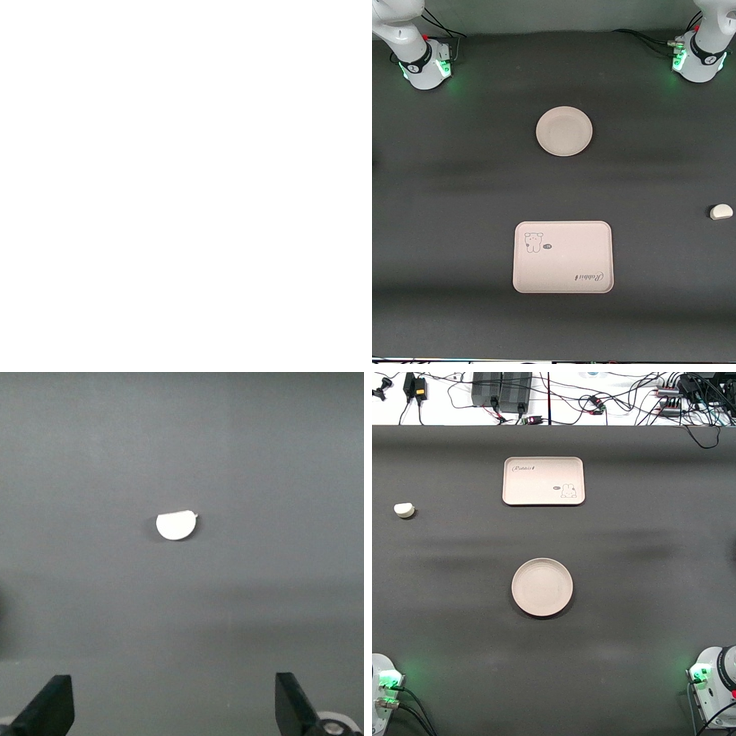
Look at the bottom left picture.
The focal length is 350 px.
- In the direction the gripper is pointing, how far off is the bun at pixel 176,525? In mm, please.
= 396
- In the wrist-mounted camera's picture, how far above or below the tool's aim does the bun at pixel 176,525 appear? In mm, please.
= 90 up
